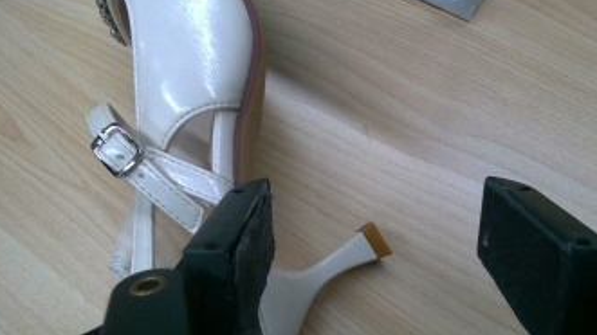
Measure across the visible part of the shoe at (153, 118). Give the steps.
True span: about 6.1 cm
Edges: (89, 118), (258, 118)
Span in the image = 258 - 89 = 169 px
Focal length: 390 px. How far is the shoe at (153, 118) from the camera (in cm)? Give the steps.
Depth = focal length * true span / span in the image = 390 * 6.1 / 169 = 14.1 cm
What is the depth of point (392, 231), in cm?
18.1
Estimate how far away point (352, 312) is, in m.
0.171
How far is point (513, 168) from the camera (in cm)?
18.7
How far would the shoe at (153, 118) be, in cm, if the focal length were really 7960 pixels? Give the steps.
Depth = focal length * true span / span in the image = 7960 * 6.1 / 169 = 287.3 cm
